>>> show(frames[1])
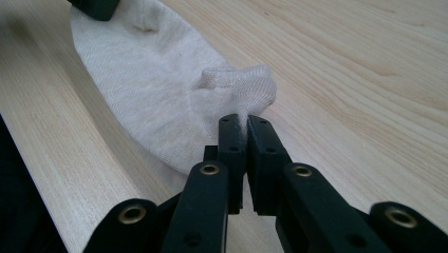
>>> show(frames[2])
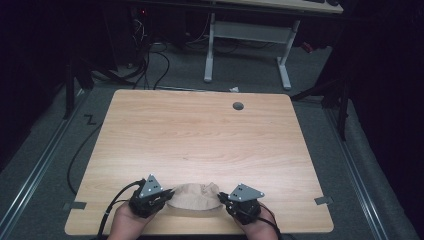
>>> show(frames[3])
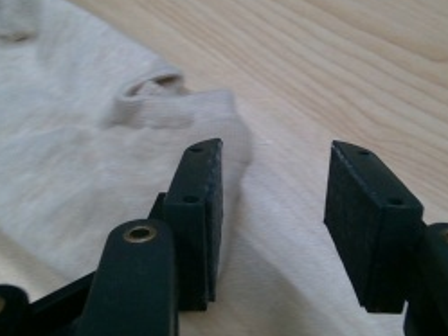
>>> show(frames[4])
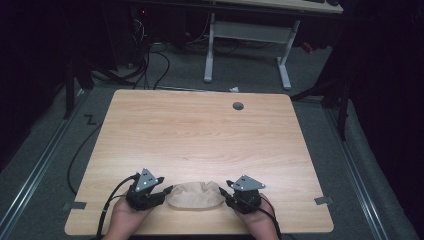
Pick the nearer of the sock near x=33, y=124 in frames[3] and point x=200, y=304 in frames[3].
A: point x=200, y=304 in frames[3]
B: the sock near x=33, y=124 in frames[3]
A
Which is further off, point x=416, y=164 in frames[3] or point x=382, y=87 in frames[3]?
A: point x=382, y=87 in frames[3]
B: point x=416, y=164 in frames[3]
A
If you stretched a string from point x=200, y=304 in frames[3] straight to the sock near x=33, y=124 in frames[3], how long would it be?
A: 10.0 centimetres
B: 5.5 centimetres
A
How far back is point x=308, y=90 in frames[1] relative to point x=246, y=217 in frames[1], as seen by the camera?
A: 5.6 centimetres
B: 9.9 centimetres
A
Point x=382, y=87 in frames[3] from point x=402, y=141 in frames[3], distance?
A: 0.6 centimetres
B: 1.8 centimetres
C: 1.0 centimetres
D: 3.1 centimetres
D
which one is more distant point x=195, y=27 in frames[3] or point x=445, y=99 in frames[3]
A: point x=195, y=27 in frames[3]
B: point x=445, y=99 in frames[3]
A
